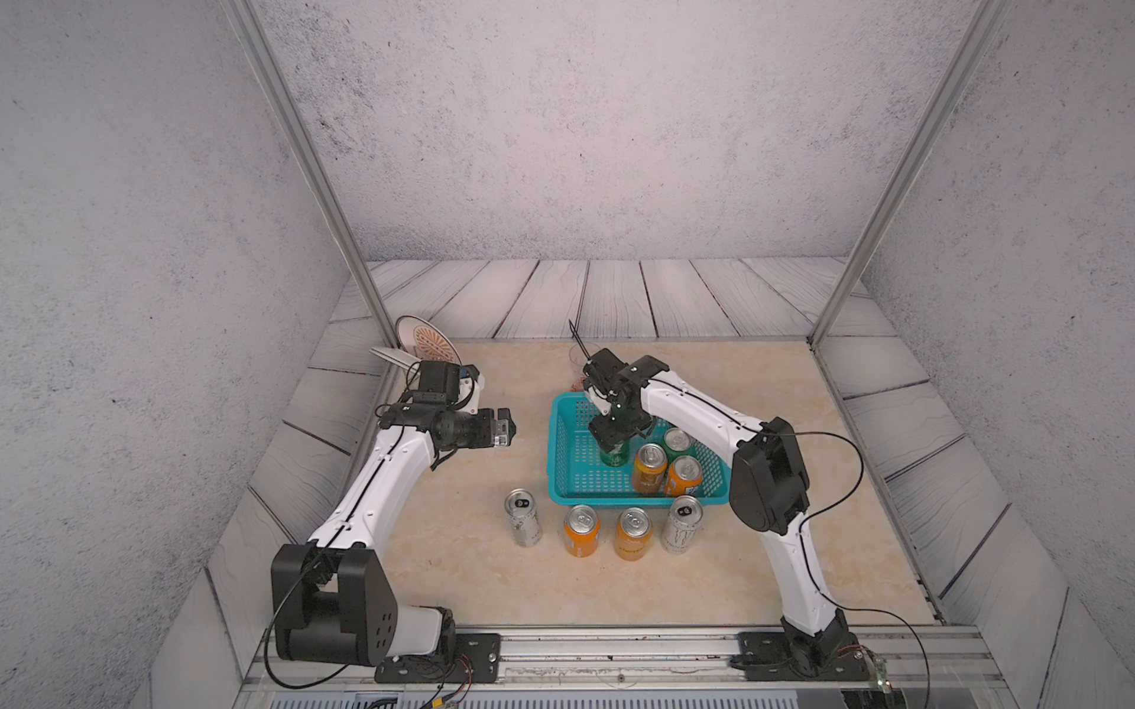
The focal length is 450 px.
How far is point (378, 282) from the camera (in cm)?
112.5
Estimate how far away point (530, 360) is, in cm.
118.8
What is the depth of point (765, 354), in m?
1.207
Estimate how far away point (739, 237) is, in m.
1.033
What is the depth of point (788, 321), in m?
1.229
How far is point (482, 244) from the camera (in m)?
1.050
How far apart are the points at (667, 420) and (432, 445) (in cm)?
33.1
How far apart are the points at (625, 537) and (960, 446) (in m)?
0.629
